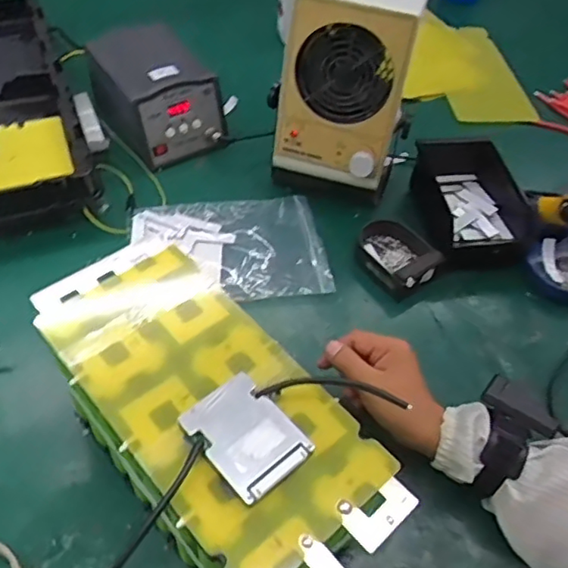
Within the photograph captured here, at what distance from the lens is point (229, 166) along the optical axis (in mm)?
832

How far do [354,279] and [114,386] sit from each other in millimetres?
342

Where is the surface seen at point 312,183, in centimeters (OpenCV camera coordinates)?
(3.7, -13.2, 77.0)

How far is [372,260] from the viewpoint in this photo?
0.694 meters

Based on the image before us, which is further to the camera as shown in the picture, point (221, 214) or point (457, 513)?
point (221, 214)

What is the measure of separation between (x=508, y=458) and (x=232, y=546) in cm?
27.0

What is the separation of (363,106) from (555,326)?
0.336 meters

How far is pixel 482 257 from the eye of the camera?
70.7 centimetres

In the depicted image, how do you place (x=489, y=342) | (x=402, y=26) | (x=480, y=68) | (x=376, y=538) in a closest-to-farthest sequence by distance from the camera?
(x=376, y=538)
(x=402, y=26)
(x=489, y=342)
(x=480, y=68)

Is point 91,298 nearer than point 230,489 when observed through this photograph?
No

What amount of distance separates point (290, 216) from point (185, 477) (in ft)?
1.415

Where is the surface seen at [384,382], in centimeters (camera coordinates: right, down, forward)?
(9.2, 9.0, 53.6)

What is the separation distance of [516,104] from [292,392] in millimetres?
757

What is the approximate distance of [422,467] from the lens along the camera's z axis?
0.538 metres

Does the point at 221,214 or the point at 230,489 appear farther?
the point at 221,214

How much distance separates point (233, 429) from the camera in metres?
0.410

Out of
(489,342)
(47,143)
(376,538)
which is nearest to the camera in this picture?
(376,538)

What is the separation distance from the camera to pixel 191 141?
31.52 inches

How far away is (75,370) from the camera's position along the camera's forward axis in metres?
0.445

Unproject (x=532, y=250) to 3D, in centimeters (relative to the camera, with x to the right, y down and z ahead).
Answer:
(30.1, -4.1, 71.3)

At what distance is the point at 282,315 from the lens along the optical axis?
664 millimetres

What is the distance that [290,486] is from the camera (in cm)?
39.9

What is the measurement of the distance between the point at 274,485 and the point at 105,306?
0.204 meters
